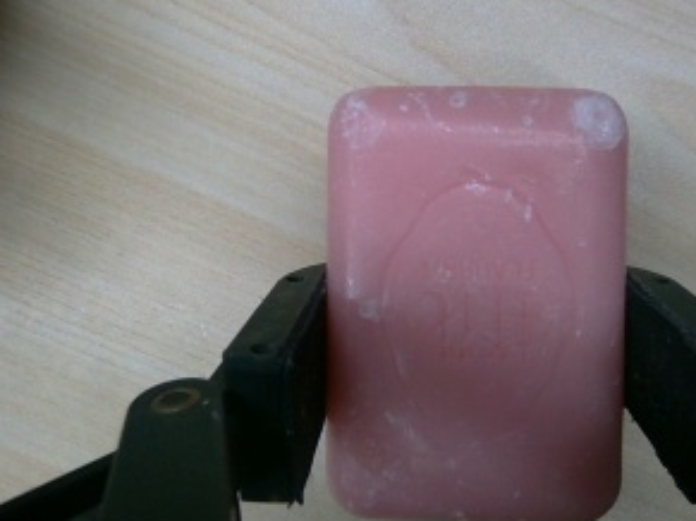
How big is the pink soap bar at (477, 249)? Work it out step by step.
Actual size ≈ 6.5 cm
Edges: (477, 89), (477, 519)
Size in pixels = 519 − 89 = 430 px
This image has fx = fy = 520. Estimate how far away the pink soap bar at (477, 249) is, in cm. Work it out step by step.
Depth = focal length × actual size ÷ size in pixels = 520 × 6.5 ÷ 430 = 7.9 cm
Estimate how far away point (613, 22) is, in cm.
12.3
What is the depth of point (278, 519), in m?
0.13
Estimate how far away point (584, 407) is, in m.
0.08
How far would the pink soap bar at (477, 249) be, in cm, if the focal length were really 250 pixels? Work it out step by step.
Depth = focal length × actual size ÷ size in pixels = 250 × 6.5 ÷ 430 = 3.8 cm
